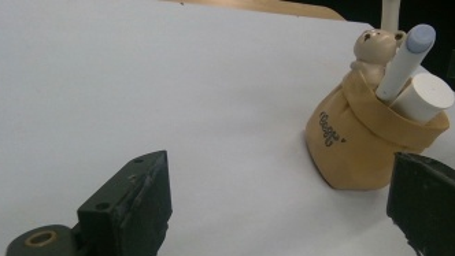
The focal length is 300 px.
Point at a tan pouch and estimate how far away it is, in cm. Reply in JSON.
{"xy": [357, 132], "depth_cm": 20.1}
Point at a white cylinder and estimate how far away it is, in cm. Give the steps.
Location: (425, 97)
Opposite edges: (410, 118), (441, 79)
Span in pixels = sqrt((441 - 410)^2 + (118 - 79)^2) = 50 px
Actual span ≈ 3.0 cm
Depth = focal length * actual span / span in pixels = 300 * 3.0 / 50 = 18.0 cm
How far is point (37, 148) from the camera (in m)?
0.171
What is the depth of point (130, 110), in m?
0.217
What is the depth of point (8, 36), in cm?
22.5
